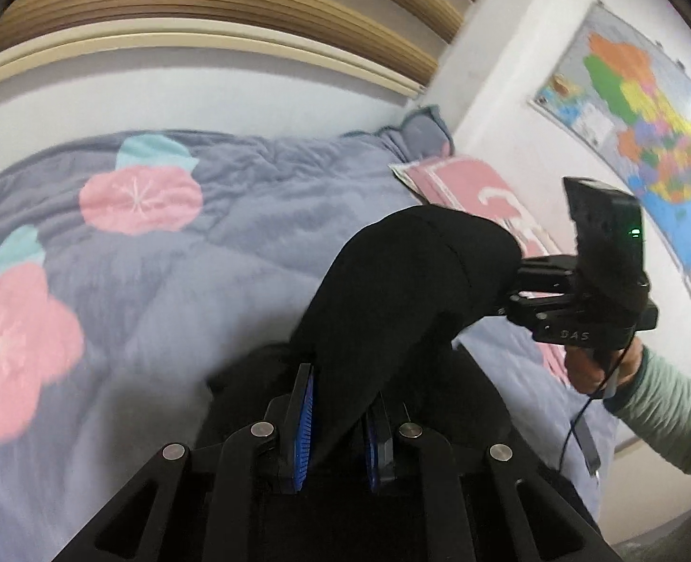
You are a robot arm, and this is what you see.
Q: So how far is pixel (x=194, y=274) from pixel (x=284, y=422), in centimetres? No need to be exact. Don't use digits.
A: Thirty-three centimetres.
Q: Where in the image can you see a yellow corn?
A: No yellow corn visible.
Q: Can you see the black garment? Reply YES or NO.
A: YES.
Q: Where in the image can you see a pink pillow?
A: (x=470, y=189)
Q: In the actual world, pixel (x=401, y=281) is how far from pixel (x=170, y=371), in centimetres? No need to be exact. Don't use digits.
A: Twenty-six centimetres.
